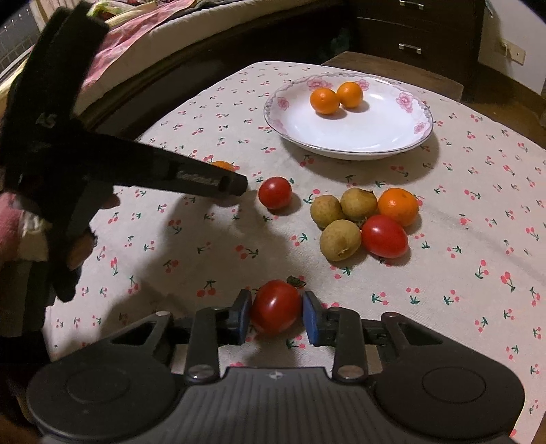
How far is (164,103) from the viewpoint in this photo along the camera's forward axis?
38.0 centimetres

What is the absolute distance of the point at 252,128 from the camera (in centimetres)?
29.3

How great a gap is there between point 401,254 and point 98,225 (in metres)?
0.315

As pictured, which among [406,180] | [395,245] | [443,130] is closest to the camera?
[395,245]

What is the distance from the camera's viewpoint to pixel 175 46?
0.341 meters

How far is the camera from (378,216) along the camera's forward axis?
0.175m

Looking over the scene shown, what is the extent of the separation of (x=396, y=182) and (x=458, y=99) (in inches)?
11.78

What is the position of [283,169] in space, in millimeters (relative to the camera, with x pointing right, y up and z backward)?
(8, 67, -246)

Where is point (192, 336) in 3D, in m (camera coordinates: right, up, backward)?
(-0.026, -0.032, -0.074)

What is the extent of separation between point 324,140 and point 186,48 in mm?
359

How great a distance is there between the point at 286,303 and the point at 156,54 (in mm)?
455

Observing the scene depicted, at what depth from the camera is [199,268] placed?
0.664ft

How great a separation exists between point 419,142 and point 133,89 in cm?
42.3

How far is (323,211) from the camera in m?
0.186

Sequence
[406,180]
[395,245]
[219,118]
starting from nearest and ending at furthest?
1. [395,245]
2. [406,180]
3. [219,118]

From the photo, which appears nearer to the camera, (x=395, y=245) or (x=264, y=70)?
(x=395, y=245)

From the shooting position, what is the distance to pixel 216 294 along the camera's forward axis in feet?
0.616

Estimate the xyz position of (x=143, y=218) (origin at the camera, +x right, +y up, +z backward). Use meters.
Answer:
(-0.139, 0.020, -0.243)

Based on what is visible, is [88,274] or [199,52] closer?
[88,274]

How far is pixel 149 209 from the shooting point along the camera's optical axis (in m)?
0.250

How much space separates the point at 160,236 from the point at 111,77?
291 millimetres

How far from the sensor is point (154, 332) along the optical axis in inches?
2.87

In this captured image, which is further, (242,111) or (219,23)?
(219,23)
